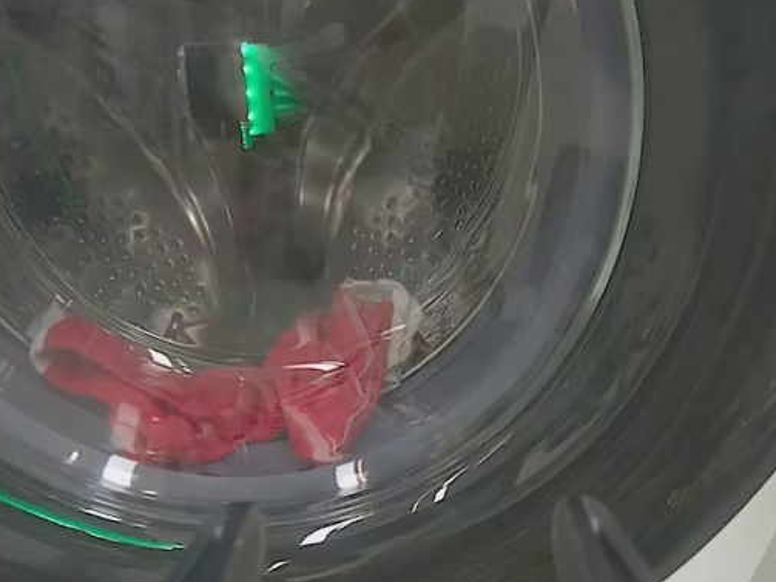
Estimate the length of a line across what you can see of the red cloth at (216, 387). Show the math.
Real span ≈ 14.3 cm
Edges: (97, 400), (388, 370)
Apparent span = √((388 - 97)² + (400 - 370)²) = 293 px
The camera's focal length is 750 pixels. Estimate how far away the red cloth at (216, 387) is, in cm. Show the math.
Distance from the camera = focal length · real span / apparent span = 750 · 14.3 / 293 = 36.6 cm
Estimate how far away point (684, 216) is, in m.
0.263
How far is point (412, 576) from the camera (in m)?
0.333
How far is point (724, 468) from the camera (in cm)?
30.0
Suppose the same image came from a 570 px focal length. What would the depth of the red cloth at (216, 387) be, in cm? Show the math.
Distance from the camera = focal length · real span / apparent span = 570 · 14.3 / 293 = 27.8 cm
